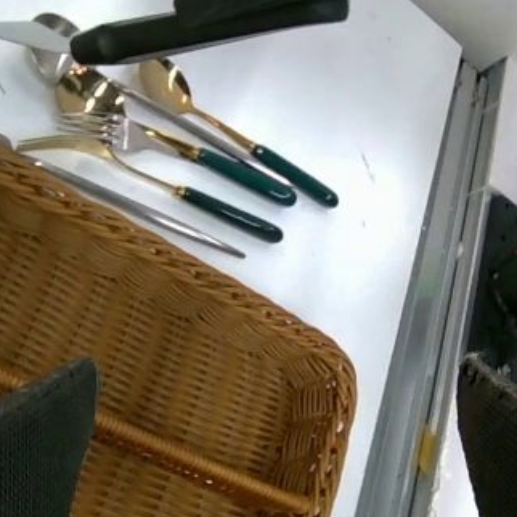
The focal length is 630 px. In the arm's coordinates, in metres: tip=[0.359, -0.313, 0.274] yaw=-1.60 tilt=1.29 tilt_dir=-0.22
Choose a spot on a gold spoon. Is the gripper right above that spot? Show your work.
Gold spoon: pixel (164, 84)
Spot straight below the gripper: (48, 458)
Error right in the image: about 0.040 m
Error up in the image: about 0.258 m
Image right, in the arm's axes = (cos(yaw), sin(yaw)) = (cos(-1.60), sin(-1.60)) = (-0.029, -1.000)
Image up, in the arm's axes = (-sin(yaw), cos(yaw)) = (1.000, -0.029)
Move = error right * image right + error up * image up = 0.040 * (-0.029, -1.000) + 0.258 * (1.000, -0.029) = (0.257, -0.047) m
Target = tip + move = (0.359, -0.313) + (0.257, -0.047) = (0.616, -0.360) m
Distance to move = sqrt(0.257^2 + (-0.047)^2) = 0.261 m
Lined up (within 0.02 m)? 0.261 >= 0.02, so no
